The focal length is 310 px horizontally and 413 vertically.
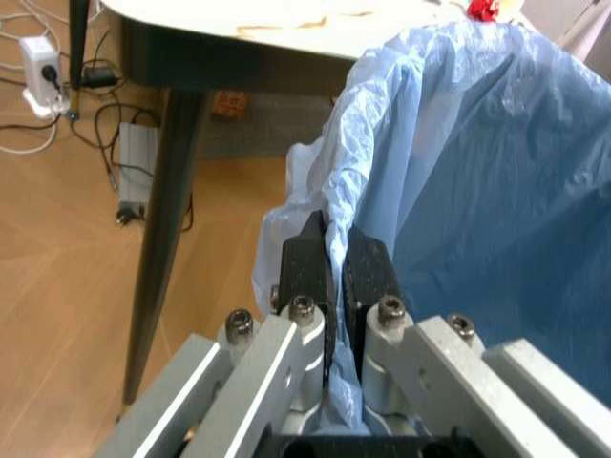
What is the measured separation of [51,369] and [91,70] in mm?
794

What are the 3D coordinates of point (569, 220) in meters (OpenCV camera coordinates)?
(0.159, -0.004, 0.185)

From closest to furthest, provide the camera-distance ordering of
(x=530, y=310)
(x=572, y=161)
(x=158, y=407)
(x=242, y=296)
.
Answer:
(x=158, y=407) → (x=572, y=161) → (x=530, y=310) → (x=242, y=296)

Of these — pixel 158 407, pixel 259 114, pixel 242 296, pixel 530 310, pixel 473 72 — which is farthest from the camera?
pixel 259 114

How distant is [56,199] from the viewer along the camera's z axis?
2.860 ft

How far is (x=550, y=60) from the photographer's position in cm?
15.4

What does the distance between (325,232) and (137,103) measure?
1263 mm

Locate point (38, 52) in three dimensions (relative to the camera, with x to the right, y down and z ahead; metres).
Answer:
(-0.754, -0.377, 0.874)

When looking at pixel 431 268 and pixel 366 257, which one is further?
pixel 431 268

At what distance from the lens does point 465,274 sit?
223mm

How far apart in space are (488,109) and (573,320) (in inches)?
4.73

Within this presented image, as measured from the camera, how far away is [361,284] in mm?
93

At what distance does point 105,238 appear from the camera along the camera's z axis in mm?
886

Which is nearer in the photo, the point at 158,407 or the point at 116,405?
the point at 158,407

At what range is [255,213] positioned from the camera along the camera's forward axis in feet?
3.86

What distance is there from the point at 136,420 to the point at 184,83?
209mm

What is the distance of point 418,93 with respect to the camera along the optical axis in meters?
0.14

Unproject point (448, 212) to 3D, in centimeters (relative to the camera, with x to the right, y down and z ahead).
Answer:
(9.5, -0.9, 20.3)

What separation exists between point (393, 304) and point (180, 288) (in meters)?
0.93

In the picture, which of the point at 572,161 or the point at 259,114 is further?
the point at 259,114

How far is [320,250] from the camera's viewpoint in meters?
0.11

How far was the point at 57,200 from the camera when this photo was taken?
2.858 ft

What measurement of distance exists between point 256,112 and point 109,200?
1.964ft
